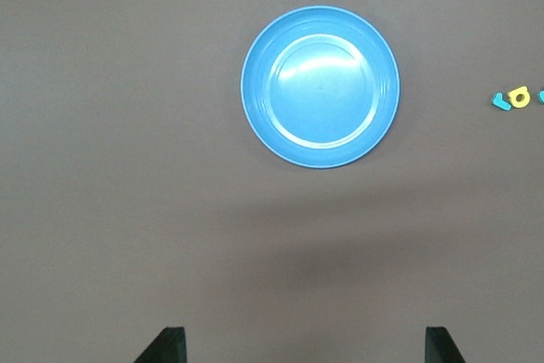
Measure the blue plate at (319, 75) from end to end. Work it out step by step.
Physical size ~ 19.9 cm
Edges: (320, 6), (320, 167)
Size in the image = 167 - 6 = 161 px
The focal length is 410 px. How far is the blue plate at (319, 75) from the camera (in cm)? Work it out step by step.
Depth = focal length * physical size / size in the image = 410 * 19.9 / 161 = 50.7 cm
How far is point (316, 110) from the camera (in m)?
0.528
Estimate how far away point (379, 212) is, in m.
0.559
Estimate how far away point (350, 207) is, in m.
0.557
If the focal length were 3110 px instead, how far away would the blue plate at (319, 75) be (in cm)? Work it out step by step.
Depth = focal length * physical size / size in the image = 3110 * 19.9 / 161 = 384.4 cm
